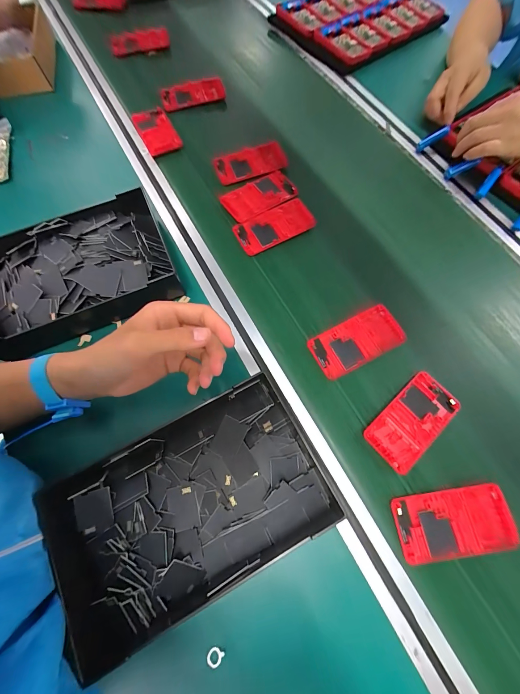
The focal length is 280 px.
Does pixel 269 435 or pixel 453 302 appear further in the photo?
pixel 453 302

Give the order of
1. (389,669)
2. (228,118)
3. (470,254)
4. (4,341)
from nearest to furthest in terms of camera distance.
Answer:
(389,669) → (4,341) → (470,254) → (228,118)

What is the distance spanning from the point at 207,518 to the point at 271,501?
7.0 cm

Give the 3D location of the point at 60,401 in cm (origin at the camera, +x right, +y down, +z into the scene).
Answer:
(-20.0, 5.5, 27.7)

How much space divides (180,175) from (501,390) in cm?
67.3

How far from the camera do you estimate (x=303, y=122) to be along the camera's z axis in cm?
85.6

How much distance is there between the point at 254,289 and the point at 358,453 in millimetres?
260

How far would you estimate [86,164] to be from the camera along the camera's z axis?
0.644 m

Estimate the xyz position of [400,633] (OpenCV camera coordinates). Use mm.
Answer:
(139, 283, 273)

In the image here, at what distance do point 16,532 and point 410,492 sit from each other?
0.390 m

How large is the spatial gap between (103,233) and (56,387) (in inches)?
8.76

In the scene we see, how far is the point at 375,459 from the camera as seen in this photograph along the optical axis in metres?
0.326

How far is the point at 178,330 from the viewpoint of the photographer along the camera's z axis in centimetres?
24.4

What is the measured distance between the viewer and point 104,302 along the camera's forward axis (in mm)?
343

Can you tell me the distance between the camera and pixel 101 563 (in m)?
0.274

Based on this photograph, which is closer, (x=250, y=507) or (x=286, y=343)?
(x=250, y=507)

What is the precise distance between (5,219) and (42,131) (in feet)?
0.806

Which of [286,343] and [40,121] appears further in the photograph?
[40,121]

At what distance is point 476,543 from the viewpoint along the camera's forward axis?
0.289m

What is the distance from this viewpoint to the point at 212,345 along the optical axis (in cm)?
27.6

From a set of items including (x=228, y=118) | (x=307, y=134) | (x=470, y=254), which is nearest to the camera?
(x=470, y=254)

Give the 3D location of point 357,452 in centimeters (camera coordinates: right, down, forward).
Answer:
(11.9, 12.8, 33.7)

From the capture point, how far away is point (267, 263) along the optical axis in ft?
1.427
